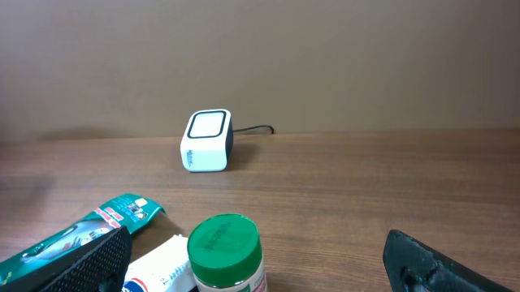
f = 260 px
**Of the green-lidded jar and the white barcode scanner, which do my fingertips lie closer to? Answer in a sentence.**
When the green-lidded jar and the white barcode scanner are compared by distance to the fingertips, the closer is the green-lidded jar.

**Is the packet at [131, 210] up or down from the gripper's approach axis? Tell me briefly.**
It's down in the gripper's frame.

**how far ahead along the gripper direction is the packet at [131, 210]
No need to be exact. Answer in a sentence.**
Along where the gripper points, the separation between its tips and the packet at [131, 210] is 225 mm.

